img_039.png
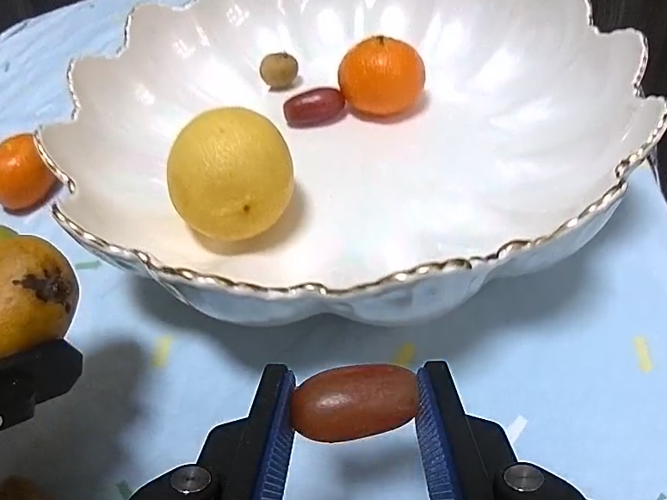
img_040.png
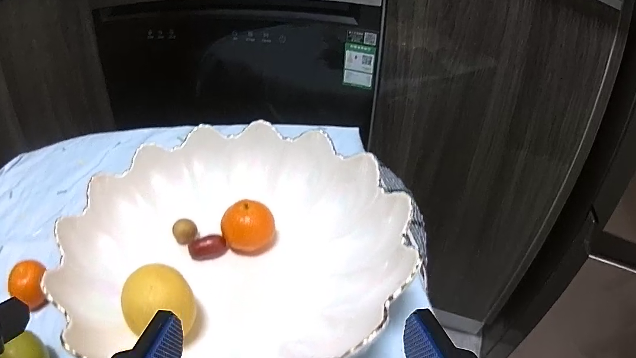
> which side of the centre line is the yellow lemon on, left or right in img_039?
left
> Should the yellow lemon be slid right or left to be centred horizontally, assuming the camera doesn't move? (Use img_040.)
right
